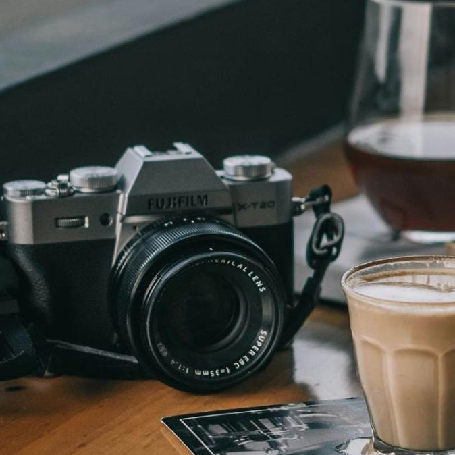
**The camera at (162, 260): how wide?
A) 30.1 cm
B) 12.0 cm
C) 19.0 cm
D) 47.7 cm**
B

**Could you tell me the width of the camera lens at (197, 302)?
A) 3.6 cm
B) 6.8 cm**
B

